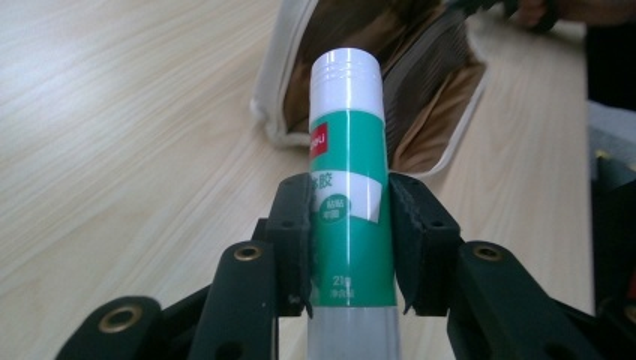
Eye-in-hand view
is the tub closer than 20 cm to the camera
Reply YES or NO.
The camera can't see the tub from here.
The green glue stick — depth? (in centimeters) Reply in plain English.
In camera coordinates, the green glue stick has a depth of 9.5 cm.
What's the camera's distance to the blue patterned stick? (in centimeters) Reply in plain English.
There isn't a blue patterned stick in this view.
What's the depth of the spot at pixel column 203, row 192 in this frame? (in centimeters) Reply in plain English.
Seen from the camera, the spot at pixel column 203, row 192 lies at a depth of 19.1 cm.
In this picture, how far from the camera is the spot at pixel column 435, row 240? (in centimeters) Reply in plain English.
The distance from the camera to the spot at pixel column 435, row 240 is 7.5 cm.
